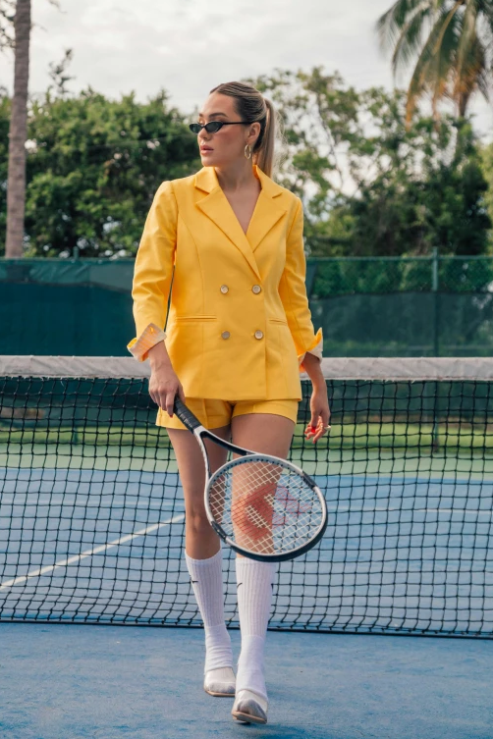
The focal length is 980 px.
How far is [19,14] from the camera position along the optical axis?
49.2ft

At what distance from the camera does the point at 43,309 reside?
10.9 m

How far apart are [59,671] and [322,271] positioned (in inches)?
325

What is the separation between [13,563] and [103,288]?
20.7ft

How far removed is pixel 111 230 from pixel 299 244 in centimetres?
2194

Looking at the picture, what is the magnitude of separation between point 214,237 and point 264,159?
39 centimetres

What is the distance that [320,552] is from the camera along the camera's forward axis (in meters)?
5.83

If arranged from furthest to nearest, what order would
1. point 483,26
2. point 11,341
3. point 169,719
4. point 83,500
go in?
point 483,26 > point 11,341 > point 83,500 > point 169,719

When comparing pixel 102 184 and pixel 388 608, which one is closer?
pixel 388 608

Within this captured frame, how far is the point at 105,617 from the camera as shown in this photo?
420cm

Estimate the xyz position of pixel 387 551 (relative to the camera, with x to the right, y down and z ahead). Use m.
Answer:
(0.86, 1.10, 5.97)

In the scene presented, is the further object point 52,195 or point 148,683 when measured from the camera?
point 52,195

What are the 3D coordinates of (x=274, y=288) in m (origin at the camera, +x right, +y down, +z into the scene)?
(0.09, -0.25, 3.06)

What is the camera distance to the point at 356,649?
3770 mm

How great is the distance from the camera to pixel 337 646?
3.82 m

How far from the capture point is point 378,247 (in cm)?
2701

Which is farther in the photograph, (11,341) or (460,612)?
(11,341)

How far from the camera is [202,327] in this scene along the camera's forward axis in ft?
9.68

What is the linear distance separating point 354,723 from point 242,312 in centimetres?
129

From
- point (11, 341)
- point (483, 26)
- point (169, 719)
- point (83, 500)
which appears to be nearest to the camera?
point (169, 719)

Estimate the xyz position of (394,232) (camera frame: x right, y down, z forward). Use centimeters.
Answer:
(401, -373, 2666)

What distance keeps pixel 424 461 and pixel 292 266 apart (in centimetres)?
784

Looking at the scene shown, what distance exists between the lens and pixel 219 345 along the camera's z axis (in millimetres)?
2942
